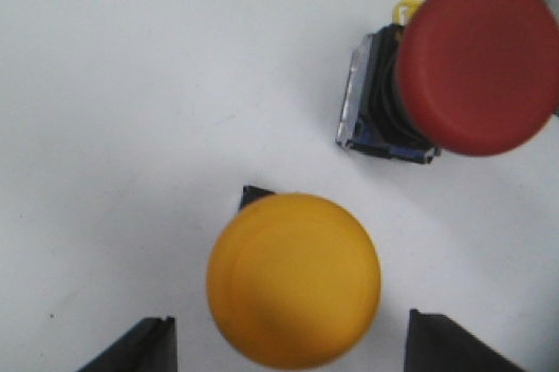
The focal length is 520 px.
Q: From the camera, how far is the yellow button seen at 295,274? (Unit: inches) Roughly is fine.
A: 4
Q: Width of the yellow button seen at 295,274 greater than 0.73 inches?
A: yes
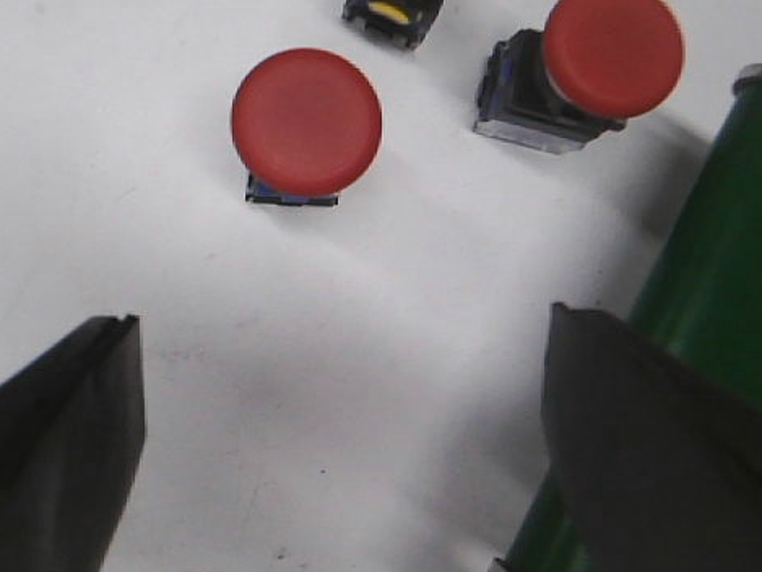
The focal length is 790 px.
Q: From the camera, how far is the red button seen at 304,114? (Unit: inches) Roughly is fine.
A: 8
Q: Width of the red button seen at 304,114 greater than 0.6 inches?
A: yes
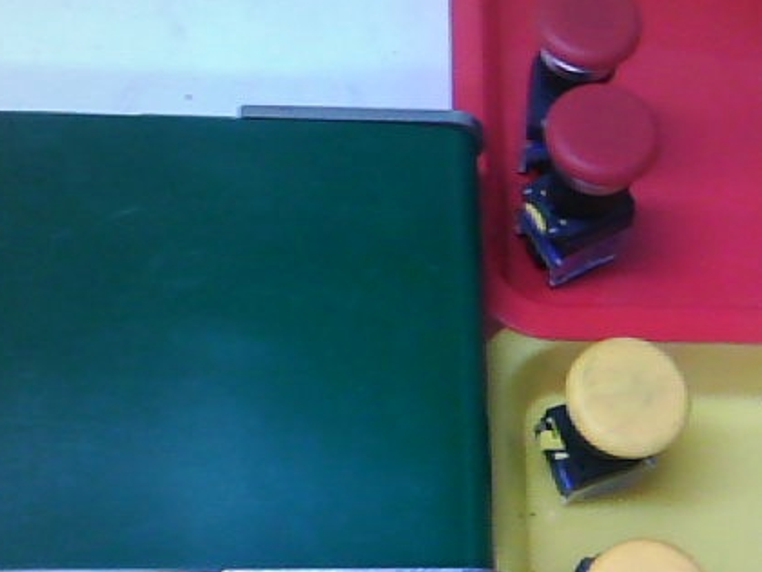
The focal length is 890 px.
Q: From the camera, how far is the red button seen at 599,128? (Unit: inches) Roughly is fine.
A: 12
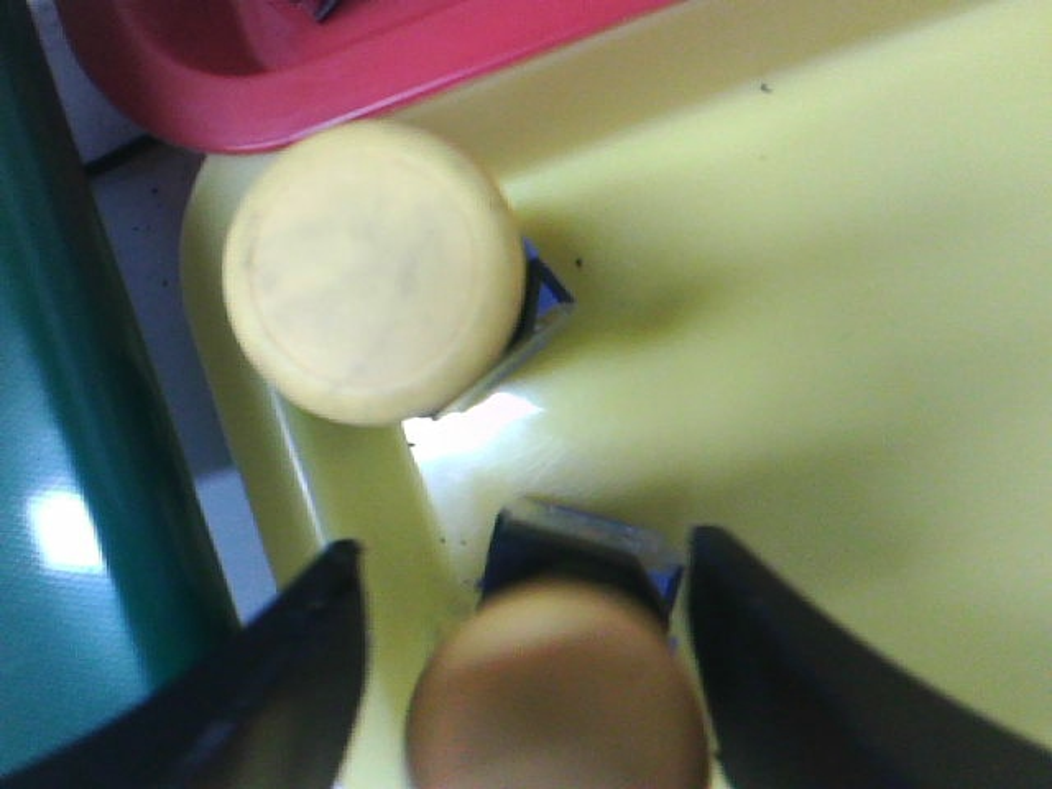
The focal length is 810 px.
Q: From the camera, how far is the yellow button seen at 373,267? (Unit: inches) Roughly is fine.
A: 4
